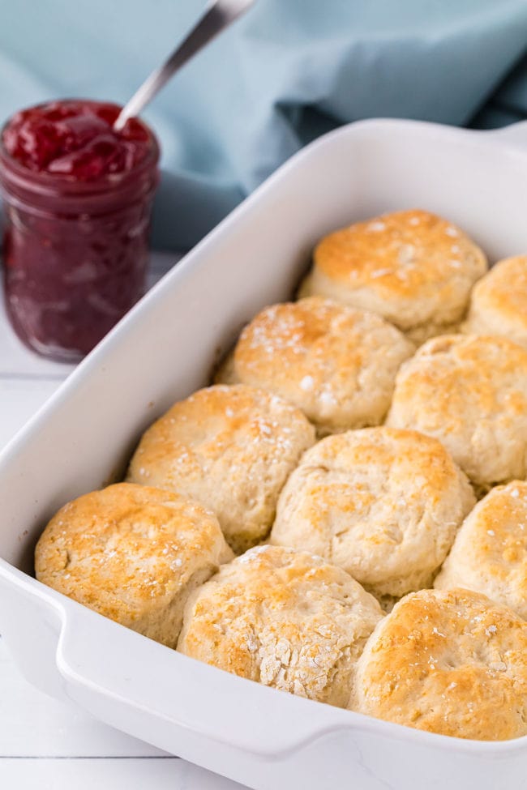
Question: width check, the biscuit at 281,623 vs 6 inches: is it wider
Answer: No

